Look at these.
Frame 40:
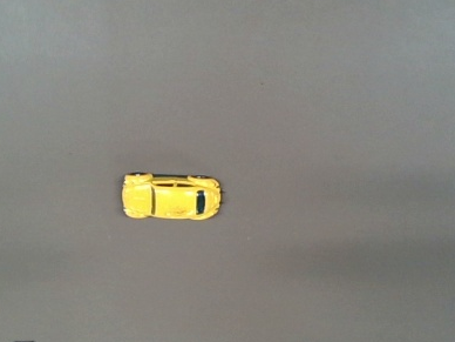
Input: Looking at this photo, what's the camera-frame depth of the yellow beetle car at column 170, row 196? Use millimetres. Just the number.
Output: 463
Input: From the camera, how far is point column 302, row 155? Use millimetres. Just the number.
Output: 493
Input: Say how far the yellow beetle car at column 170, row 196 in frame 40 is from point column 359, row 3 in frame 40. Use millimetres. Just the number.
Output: 271
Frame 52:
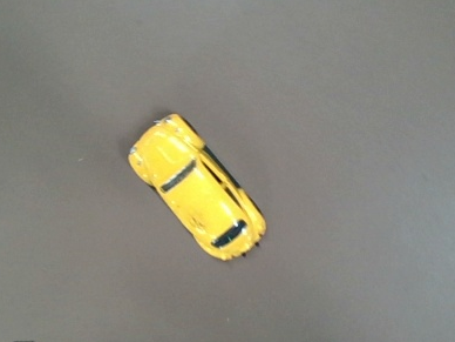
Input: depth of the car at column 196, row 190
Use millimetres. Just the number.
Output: 281
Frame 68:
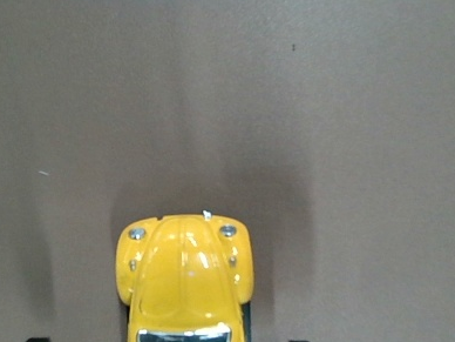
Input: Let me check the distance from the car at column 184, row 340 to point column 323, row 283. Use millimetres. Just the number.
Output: 59
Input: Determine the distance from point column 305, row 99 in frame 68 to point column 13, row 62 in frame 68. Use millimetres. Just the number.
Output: 105
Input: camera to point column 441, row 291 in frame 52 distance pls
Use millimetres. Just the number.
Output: 319
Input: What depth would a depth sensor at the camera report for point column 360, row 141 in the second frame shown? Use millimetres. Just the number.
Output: 309
